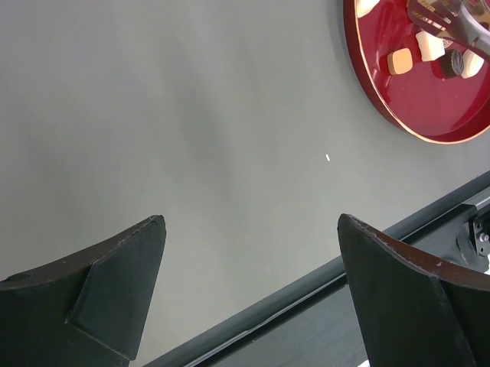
Prompt: Current distance from fingertips to the plate at (429, 122) in centimetres? A rough figure will do.
Response: approx. 34 centimeters

Prompt: Approach-axis distance from fingertips to the dark rail at (306, 290), please. In centimetres, please. A rough figure will do.
Response: approx. 5 centimeters

Prompt: What lateral offset do the fingertips have to make up to be aligned with the dark rail at (306, 290) in centimetres? A rough figure will do.
Response: right 7 centimeters

